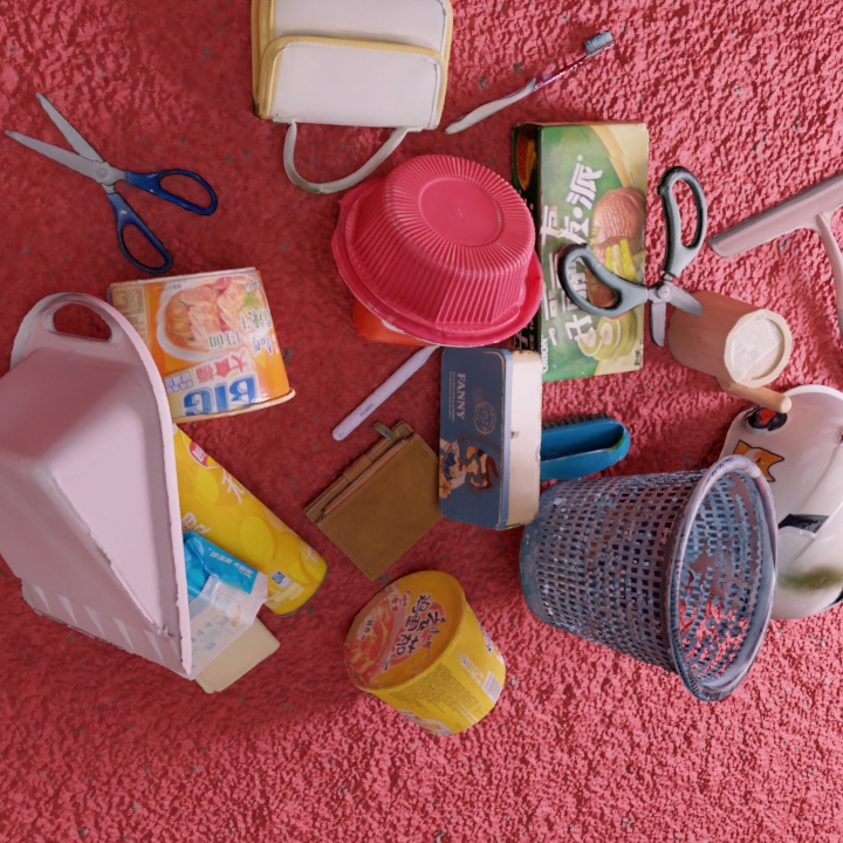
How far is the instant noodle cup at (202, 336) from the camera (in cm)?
88.2
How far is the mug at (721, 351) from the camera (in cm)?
109.3
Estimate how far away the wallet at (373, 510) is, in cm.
103.5
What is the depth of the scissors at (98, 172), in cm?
88.6
